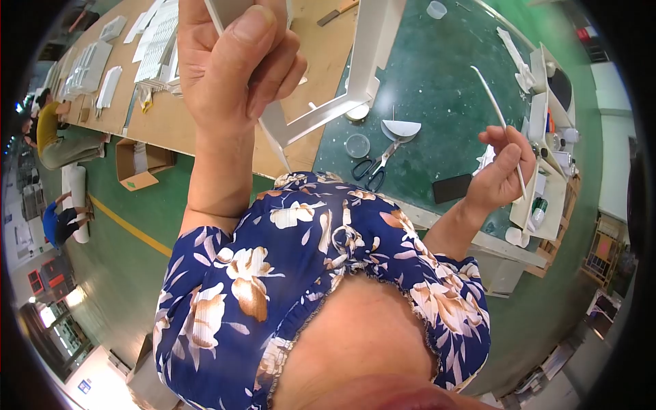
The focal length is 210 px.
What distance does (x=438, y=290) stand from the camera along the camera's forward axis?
7.47 inches

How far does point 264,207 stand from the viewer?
22.7 cm

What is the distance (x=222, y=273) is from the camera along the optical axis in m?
0.164

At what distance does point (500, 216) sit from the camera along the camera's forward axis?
1.983 feet

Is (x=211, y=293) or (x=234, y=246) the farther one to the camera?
(x=234, y=246)

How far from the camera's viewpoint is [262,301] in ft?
0.479

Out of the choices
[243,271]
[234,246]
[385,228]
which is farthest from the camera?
[385,228]

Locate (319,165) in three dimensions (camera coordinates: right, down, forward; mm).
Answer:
(-12, -112, 586)

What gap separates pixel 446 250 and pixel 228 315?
320 millimetres

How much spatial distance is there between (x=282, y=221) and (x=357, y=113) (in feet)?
1.401

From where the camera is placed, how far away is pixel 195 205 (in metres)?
0.228

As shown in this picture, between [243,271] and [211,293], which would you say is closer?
[211,293]

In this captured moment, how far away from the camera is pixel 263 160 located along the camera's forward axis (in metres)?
0.597

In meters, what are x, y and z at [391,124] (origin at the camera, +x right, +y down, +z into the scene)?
(0.181, -0.219, 0.518)

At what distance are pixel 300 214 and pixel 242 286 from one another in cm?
10.0

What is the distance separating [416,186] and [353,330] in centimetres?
53.4

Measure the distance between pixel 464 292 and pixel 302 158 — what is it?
504 mm

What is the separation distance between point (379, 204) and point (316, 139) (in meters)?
0.358

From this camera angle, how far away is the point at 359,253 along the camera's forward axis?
0.186 metres

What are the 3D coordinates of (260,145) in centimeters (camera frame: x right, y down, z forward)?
(-18.8, -17.6, 58.2)

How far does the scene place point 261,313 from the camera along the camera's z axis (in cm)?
13.9

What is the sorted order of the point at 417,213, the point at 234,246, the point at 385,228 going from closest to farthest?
the point at 234,246
the point at 385,228
the point at 417,213

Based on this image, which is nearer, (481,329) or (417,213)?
(481,329)
